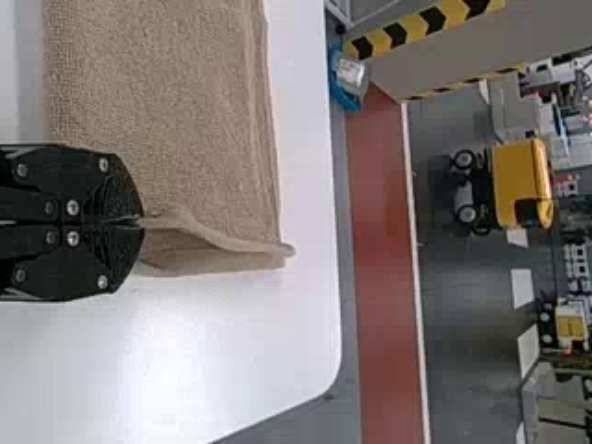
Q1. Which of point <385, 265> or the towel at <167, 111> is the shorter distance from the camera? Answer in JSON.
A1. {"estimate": "towel at <167, 111>"}

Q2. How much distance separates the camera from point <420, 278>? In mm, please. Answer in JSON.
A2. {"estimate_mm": 2921}

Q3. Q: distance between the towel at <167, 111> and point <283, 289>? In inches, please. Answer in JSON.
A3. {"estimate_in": 6.5}

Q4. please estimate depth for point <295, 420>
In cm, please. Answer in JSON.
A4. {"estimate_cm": 157.1}

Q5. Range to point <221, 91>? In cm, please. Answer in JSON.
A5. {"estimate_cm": 28.7}

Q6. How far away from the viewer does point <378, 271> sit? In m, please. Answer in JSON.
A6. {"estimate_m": 2.357}

